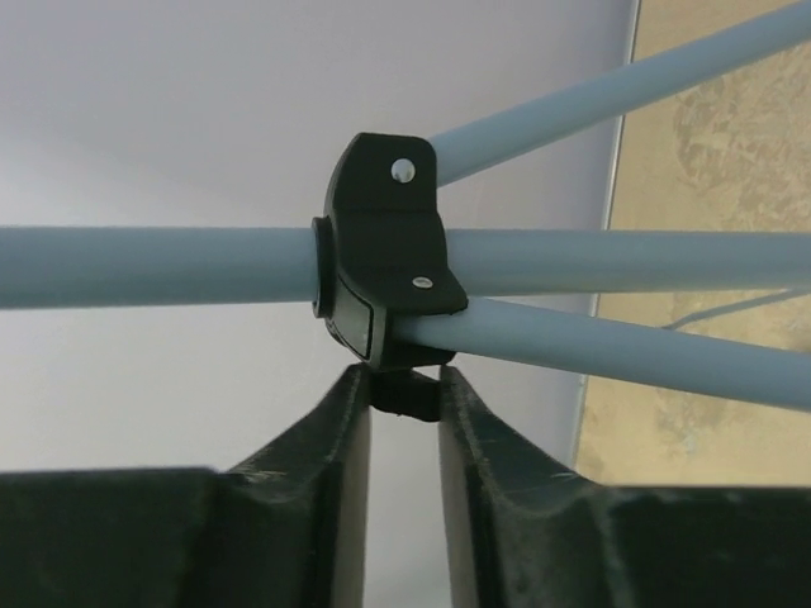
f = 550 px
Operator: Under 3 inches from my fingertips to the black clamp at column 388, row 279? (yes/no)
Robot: Yes
